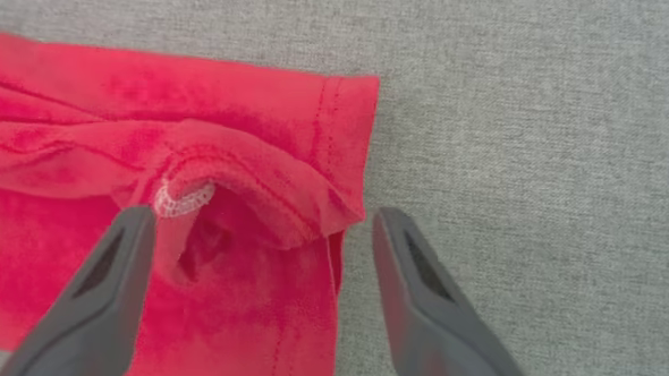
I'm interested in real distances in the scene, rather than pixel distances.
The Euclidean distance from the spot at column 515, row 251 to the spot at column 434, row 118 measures 4.9 centimeters.
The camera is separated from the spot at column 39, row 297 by 17.8 centimeters.
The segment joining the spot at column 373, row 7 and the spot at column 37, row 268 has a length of 14.8 centimeters.
